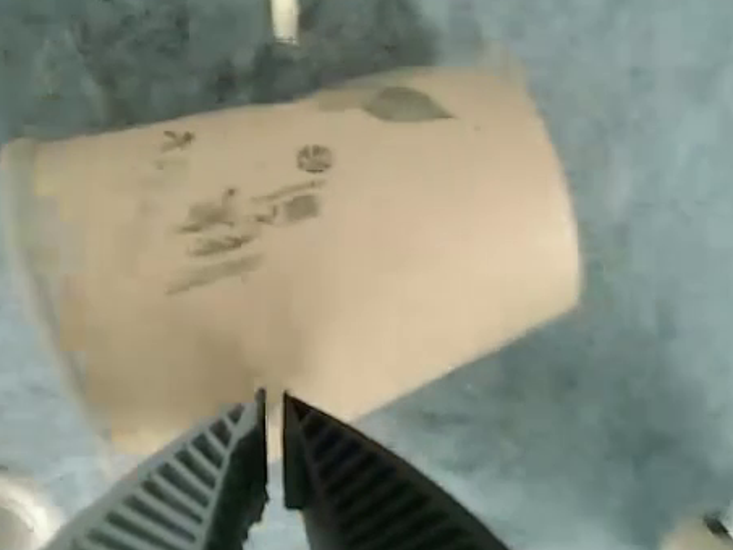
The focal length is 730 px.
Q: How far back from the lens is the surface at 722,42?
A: ~0.154 meters
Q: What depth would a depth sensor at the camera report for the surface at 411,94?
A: ~0.144 meters
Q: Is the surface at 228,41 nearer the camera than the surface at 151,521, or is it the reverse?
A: the surface at 151,521
